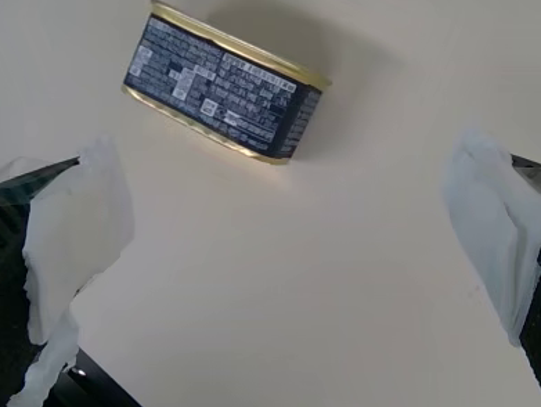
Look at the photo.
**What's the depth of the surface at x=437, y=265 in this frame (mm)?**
282

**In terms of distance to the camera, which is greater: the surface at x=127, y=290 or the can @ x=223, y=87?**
surface at x=127, y=290

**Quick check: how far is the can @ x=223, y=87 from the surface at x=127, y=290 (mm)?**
151

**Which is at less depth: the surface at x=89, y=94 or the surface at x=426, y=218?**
surface at x=426, y=218

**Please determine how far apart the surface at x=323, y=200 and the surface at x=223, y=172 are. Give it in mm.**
63

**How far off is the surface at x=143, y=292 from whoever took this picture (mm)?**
343

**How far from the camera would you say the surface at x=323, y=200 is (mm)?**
303

